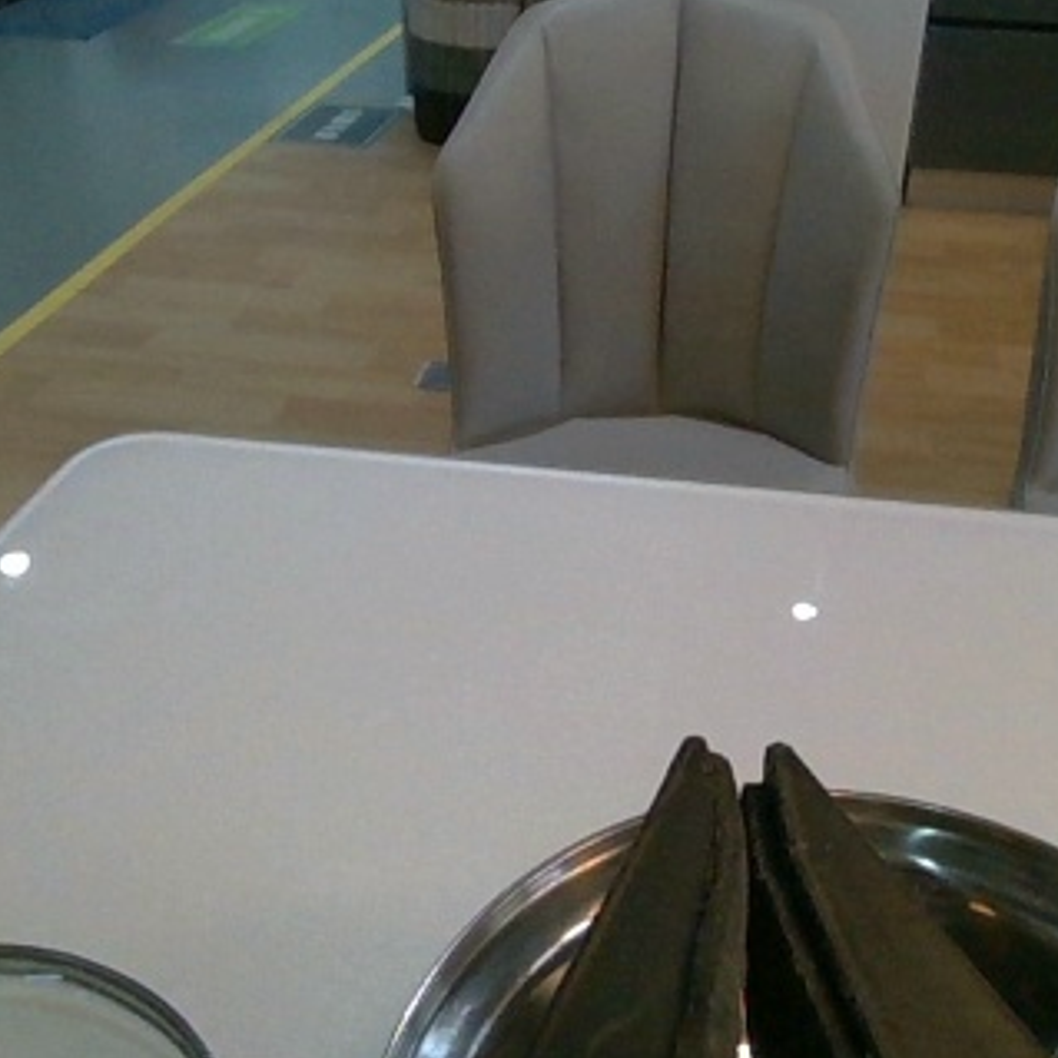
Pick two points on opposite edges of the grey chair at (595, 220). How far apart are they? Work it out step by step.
Physical span ≈ 45.4 cm
Edges: (437, 206), (889, 248)
Span in pixels = √((889 - 437)² + (248 - 206)²) = 454 px
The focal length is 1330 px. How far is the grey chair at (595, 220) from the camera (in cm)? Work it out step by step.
Depth = focal length · physical span / span in pixels = 1330 · 45.4 / 454 = 133.0 cm
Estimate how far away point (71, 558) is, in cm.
75.1
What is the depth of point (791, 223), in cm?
133.3
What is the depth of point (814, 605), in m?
0.73
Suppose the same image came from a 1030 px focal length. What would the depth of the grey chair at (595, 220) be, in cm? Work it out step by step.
Depth = focal length · physical span / span in pixels = 1030 · 45.4 / 454 = 103.0 cm
